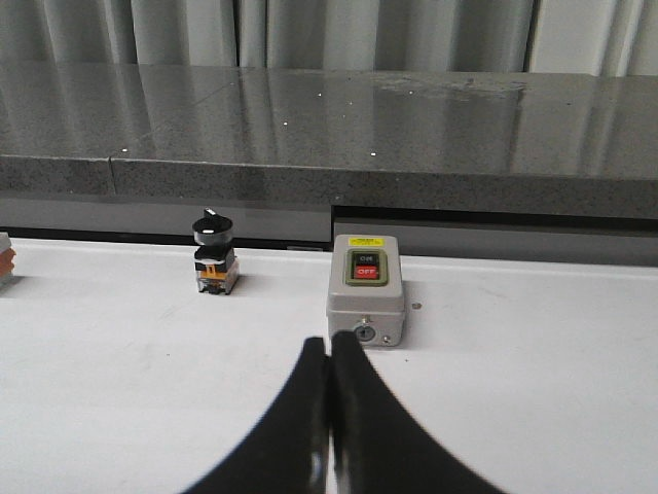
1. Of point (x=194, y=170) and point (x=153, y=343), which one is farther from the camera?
Point (x=194, y=170)
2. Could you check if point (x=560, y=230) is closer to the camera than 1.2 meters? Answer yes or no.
Yes
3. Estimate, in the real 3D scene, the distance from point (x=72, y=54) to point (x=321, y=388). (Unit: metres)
Around 1.290 meters
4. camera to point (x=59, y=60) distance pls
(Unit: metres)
Around 1.154 meters
